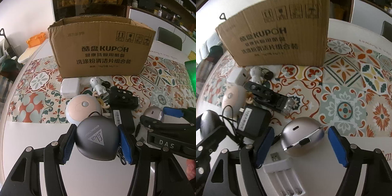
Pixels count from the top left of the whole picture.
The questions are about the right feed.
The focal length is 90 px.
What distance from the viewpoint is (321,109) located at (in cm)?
14.8

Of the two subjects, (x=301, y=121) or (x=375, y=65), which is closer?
(x=301, y=121)

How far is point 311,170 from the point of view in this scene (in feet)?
0.351

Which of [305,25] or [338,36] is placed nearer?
[305,25]

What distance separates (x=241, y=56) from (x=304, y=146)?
232 mm

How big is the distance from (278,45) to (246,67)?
13.6 centimetres

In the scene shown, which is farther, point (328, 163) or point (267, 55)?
point (267, 55)

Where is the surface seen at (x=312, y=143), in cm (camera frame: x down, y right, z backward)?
(5.5, 2.2, -10.2)

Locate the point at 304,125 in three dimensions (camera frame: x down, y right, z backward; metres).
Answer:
(0.035, 0.014, -0.114)

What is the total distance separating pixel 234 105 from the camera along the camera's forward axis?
5.61 inches

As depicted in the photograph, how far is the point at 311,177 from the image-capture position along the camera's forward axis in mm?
101

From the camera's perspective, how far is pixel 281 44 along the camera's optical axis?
0.144 m

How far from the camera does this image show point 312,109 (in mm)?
150

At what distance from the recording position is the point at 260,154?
0.070m

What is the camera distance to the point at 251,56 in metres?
0.185

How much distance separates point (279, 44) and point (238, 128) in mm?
154

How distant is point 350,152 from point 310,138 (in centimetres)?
5.3
